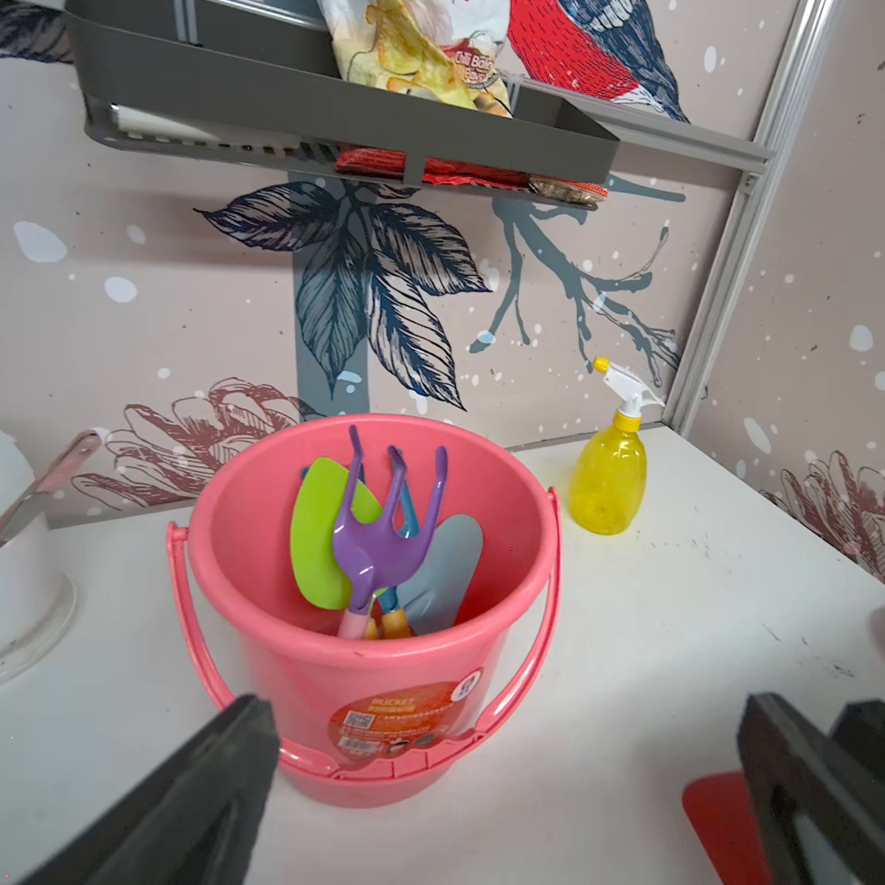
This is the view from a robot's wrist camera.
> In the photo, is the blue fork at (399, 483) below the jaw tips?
Nope.
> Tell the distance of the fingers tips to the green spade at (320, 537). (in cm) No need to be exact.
29 cm.
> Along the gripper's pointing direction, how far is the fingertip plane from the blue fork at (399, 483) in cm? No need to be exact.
23 cm.
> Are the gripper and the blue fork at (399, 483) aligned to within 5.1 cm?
Nope.
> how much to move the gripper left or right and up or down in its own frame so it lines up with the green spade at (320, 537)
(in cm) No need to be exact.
Left 13 cm and down 13 cm.
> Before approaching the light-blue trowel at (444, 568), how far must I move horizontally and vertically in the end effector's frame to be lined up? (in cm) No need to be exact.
Left 5 cm and down 18 cm.
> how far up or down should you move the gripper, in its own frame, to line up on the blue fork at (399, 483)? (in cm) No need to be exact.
Down 10 cm.
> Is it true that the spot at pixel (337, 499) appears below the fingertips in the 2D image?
Nope.
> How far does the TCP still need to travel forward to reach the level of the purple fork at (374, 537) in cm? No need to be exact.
21 cm.
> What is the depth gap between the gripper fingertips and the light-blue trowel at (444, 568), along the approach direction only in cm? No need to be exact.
24 cm.
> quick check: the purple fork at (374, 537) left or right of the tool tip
Left.
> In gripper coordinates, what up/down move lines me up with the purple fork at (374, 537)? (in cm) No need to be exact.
Down 13 cm.
